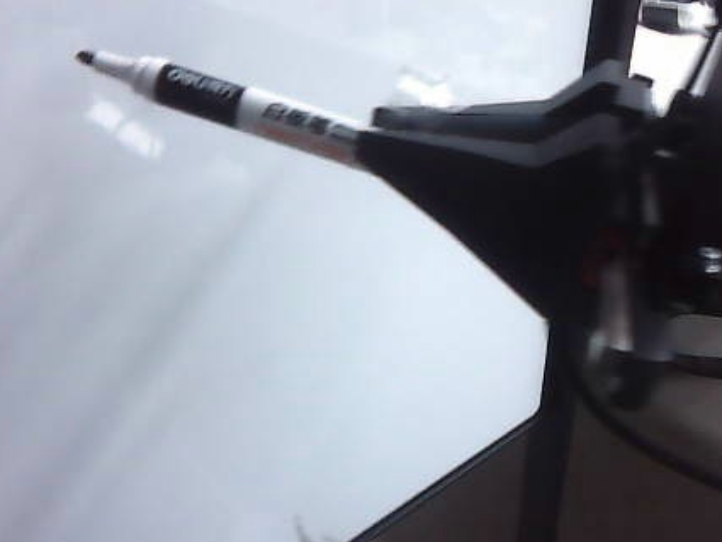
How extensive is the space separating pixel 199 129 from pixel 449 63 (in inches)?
6.43

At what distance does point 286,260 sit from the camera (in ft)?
1.461

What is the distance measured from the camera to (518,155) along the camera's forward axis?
221mm

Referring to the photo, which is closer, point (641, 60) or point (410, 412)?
point (410, 412)

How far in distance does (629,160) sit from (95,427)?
31.0cm

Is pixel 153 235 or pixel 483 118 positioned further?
pixel 153 235

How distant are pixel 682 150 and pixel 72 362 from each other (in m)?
0.298

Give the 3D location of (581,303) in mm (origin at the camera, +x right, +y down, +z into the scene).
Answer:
(62, 9, 213)

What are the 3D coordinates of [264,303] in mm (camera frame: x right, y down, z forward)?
(-55, 19, 448)

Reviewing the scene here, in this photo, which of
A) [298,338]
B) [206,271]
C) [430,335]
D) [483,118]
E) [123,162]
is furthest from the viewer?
[430,335]

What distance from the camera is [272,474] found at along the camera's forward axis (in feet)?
1.686

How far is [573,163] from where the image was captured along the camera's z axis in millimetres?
212

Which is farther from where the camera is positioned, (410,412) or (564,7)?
(410,412)

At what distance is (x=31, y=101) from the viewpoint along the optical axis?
32.8cm

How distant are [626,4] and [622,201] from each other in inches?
14.52

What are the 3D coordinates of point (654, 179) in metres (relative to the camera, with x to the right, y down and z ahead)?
(0.085, -0.027, 0.217)

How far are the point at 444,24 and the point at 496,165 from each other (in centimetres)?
25.4

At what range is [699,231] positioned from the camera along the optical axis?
0.695 ft

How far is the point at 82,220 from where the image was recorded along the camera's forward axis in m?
0.361

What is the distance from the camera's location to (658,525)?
1410 millimetres

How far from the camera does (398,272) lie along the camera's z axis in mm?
509

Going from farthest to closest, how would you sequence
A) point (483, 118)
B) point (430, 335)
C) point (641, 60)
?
point (641, 60) > point (430, 335) > point (483, 118)

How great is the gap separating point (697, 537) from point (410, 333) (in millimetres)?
1117
